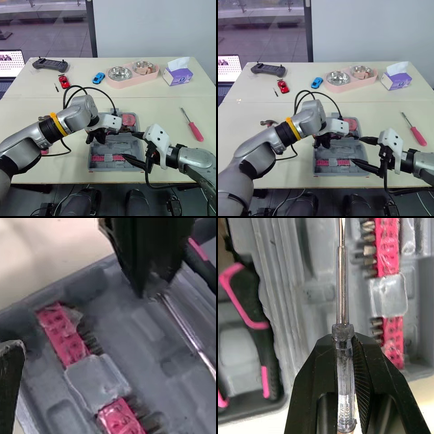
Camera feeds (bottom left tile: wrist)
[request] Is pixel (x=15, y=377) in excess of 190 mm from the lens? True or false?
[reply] false
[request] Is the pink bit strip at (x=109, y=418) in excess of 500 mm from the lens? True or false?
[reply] false
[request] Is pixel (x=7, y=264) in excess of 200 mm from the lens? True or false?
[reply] true
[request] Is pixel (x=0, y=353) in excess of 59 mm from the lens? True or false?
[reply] true
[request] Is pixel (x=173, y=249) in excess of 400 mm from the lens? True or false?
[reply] false
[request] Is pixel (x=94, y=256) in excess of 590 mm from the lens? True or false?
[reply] false
